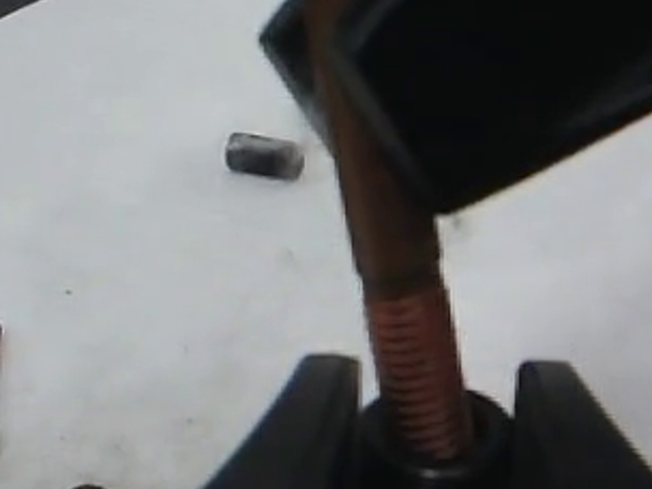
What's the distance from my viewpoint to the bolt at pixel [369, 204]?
9.9 centimetres
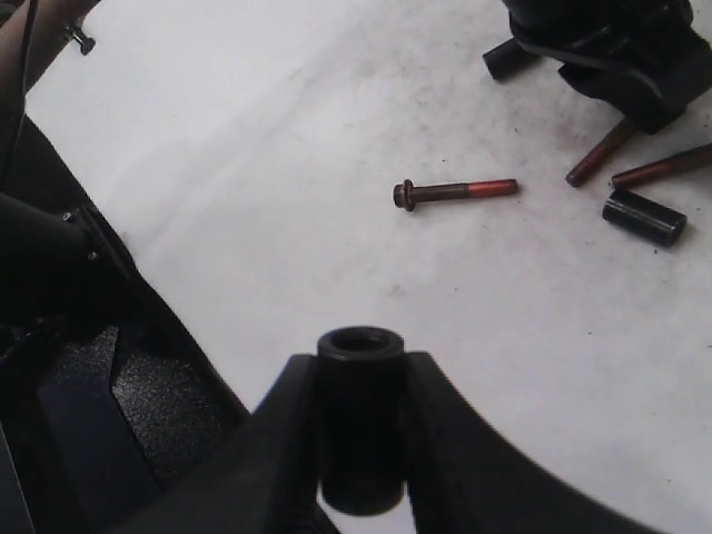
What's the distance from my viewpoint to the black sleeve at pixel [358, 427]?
10.5 centimetres
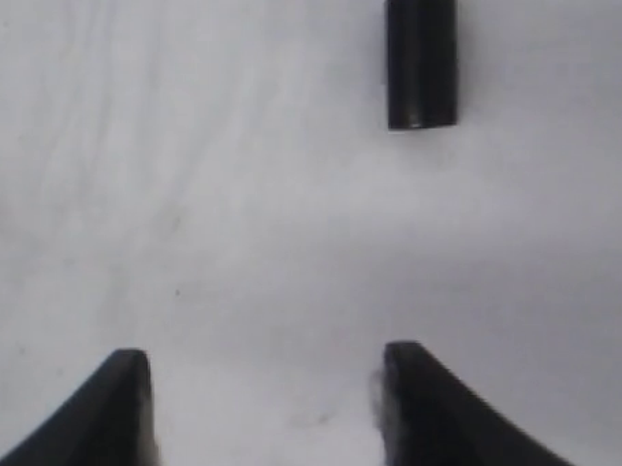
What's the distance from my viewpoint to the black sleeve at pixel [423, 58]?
17.2 centimetres
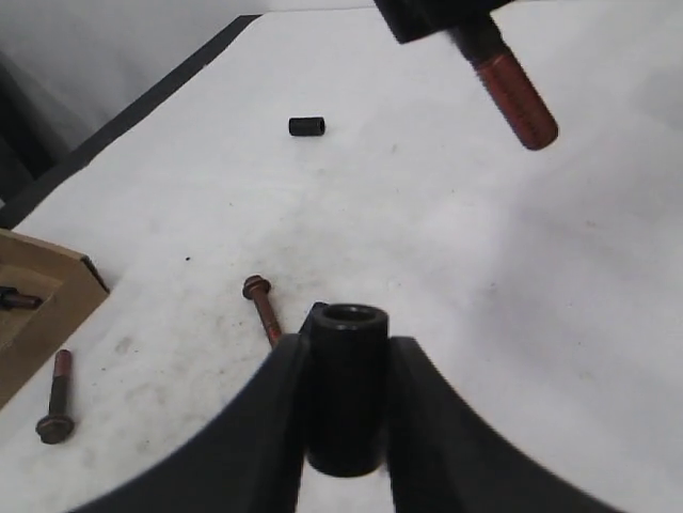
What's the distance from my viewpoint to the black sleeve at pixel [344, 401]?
10.6 centimetres
